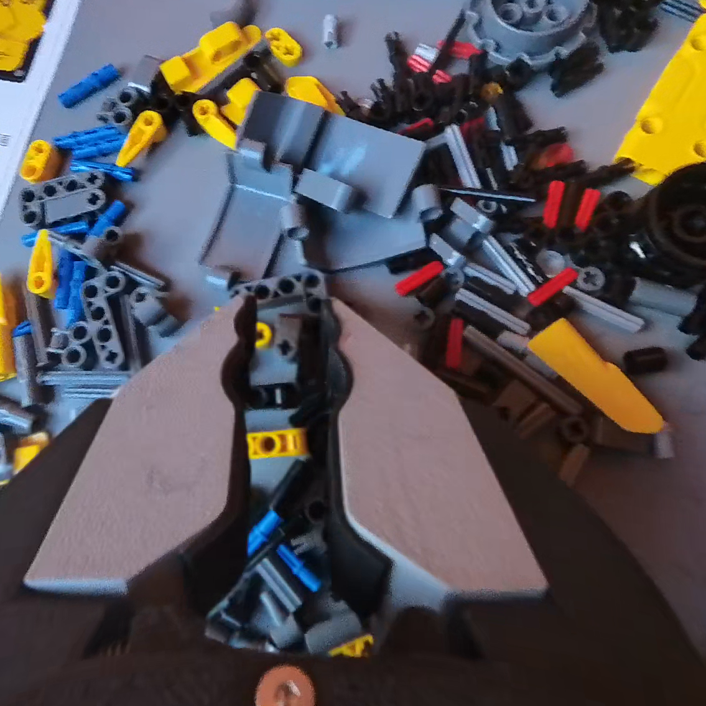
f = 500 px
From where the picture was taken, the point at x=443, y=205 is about 162 mm away.
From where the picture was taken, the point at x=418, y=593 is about 66 mm away.
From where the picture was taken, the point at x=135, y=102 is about 169 mm away.
